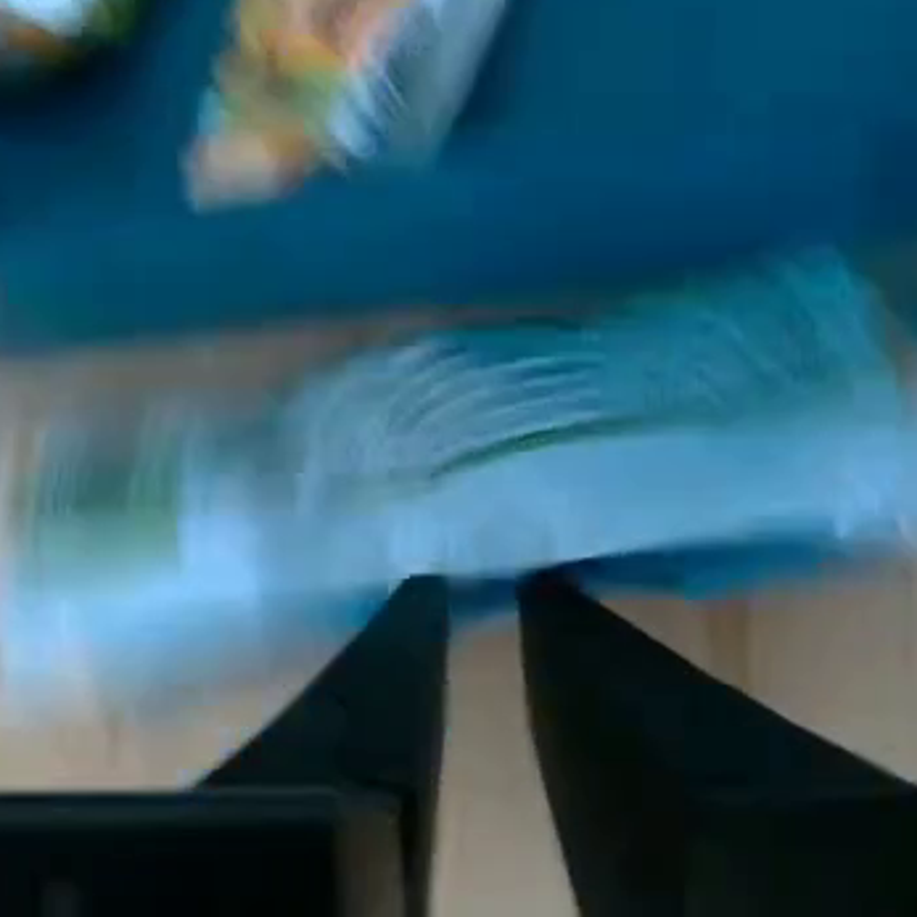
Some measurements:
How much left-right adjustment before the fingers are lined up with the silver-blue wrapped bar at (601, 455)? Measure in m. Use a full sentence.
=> Measured left/right from the fingertips, the silver-blue wrapped bar at (601, 455) sits 0.014 m to the right.
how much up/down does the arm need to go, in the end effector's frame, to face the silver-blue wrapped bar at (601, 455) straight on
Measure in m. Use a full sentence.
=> In gripper coordinates, the vertical delta from the gripper's pointing axis to the silver-blue wrapped bar at (601, 455) is 0.021 m up.
